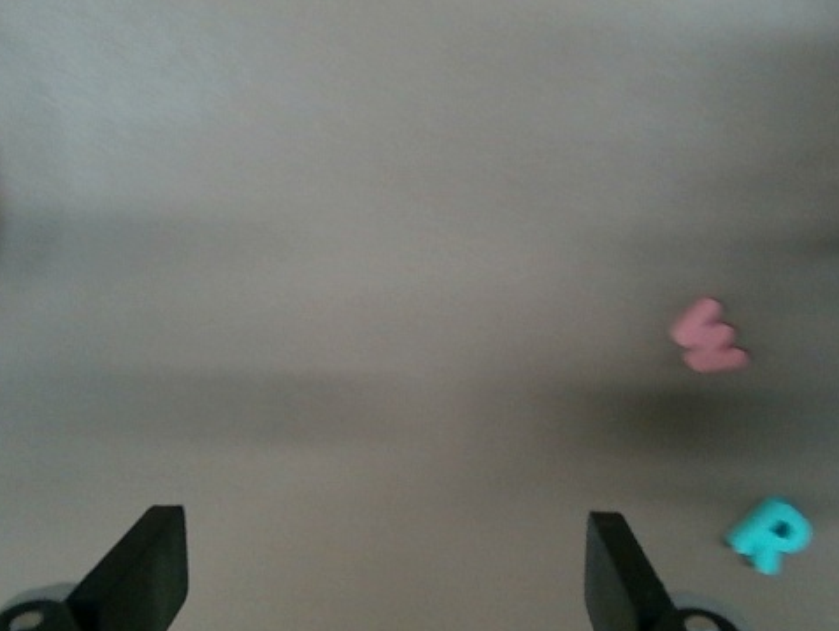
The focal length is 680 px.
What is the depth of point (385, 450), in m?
0.335
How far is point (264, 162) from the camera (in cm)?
31.1
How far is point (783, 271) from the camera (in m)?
0.315
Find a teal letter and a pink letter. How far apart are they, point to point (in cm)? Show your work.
Teal letter: pixel (771, 531), depth ≈ 33.3 cm
Pink letter: pixel (709, 338), depth ≈ 32.0 cm
Offset in the image plane ≈ 10.3 cm
Depth offset = 33.3 − 32.0 = 1.3 cm
Distance = √(offset in the image plane² + depth offset²) = √(10.3² + 1.3²) = 10.4 cm
